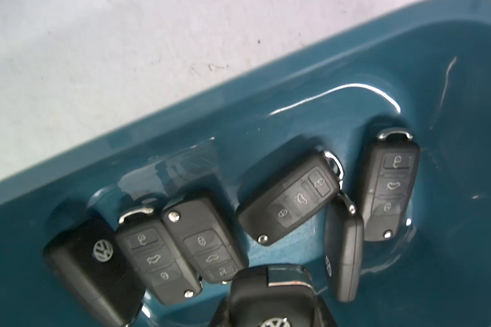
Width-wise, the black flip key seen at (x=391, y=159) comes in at 0.030 m.
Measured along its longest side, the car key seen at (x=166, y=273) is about 0.062 m.
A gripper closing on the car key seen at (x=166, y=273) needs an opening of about 0.029 m.
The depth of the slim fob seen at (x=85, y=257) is 0.110 m.
